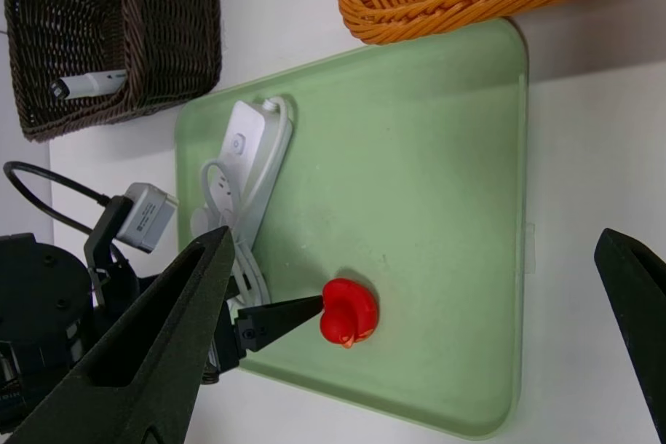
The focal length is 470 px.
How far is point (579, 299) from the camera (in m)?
0.270
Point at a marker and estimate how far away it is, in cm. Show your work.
Location: (88, 86)
Edge pixels: (49, 90), (125, 81)
Apparent span = √((125 - 49)² + (90 - 81)²) = 77 px
Real span ≈ 6.1 cm
Distance from the camera = focal length · real span / apparent span = 470 · 6.1 / 77 = 37.2 cm
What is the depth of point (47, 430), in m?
0.063
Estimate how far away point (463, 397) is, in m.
0.318
